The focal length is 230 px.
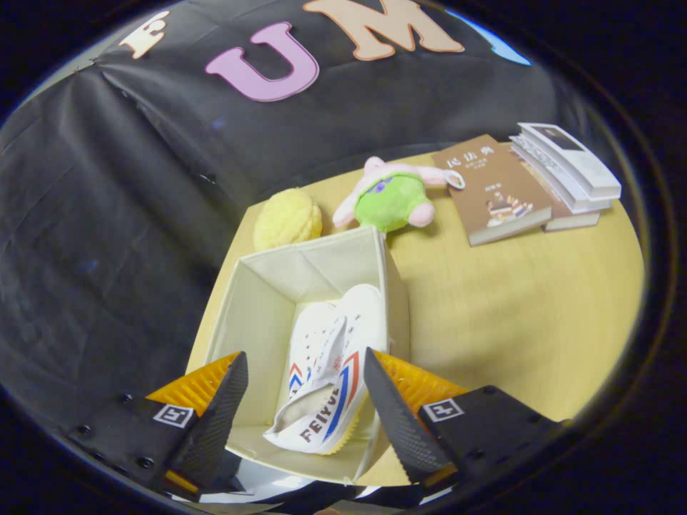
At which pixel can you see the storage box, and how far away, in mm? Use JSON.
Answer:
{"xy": [273, 286], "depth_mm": 350}

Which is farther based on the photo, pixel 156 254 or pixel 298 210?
pixel 156 254

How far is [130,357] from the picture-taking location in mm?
402

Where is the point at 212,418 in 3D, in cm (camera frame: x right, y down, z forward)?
(-4.8, 7.2, 5.9)

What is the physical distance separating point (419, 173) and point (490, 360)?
37.3cm

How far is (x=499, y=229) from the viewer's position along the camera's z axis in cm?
31.2

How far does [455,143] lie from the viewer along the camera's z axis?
633mm

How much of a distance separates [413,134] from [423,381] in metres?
0.786

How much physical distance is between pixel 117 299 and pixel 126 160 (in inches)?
20.81

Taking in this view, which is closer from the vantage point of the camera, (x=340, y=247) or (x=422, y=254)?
(x=340, y=247)

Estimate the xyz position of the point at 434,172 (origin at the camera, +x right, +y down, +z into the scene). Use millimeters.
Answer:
(178, -184, 396)

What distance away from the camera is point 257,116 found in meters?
0.607

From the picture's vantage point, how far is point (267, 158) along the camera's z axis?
741 millimetres

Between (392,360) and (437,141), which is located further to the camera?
(437,141)

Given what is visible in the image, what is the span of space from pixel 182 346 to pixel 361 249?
0.728 meters

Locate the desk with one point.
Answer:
(510,315)

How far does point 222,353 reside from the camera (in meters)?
0.229

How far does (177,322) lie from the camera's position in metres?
0.602

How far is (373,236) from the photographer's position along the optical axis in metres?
0.235

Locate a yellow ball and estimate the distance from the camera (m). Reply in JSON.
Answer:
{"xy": [286, 217], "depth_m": 0.467}

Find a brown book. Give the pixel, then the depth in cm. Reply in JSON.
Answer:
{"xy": [492, 190], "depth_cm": 34.0}

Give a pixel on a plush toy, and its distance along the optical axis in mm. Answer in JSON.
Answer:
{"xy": [393, 201], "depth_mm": 364}
